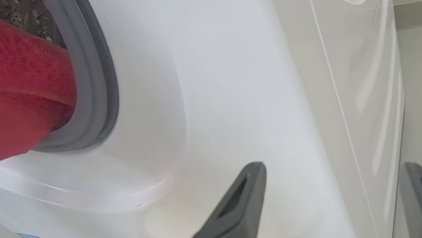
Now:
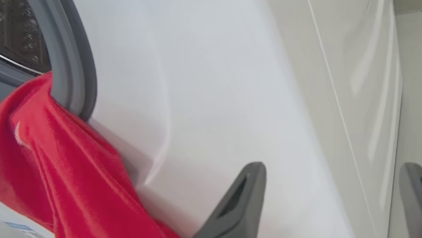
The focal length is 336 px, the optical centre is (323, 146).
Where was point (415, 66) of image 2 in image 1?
[417, 80]
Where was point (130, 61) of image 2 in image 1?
[152, 83]
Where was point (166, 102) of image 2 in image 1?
[185, 122]
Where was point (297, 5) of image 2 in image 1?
[308, 35]
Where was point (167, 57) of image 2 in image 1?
[189, 82]
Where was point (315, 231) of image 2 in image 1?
out of view
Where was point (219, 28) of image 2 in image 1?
[238, 57]
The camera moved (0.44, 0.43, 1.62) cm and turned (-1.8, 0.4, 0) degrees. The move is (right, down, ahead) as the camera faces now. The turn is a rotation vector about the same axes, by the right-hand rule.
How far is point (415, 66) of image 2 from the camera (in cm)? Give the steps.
Same point in image 1: (417, 80)
Lens distortion: small
Without the rotation = (417, 80) rotated by (1.8, -0.4, 0) degrees = (415, 69)
Disparity in y = 69 - 66 = 3 px, too small to triangulate
Depth ≈ 78.8 cm
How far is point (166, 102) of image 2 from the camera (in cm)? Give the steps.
Same point in image 1: (185, 122)
Lens distortion: small
Without the rotation = (185, 122) rotated by (1.8, -0.4, 0) degrees = (182, 111)
Disparity in x = 182 - 166 = 16 px
Pixels from centre = 182 - 323 = -141 px
Depth = (focal length * move right - pixels from centre * move ahead) / disparity = (336 * 0.44 - (-141) * 1.62) / 16 = (147.84 - (-228.42)) / 16 = 376.26 / 16 = 23.5 cm
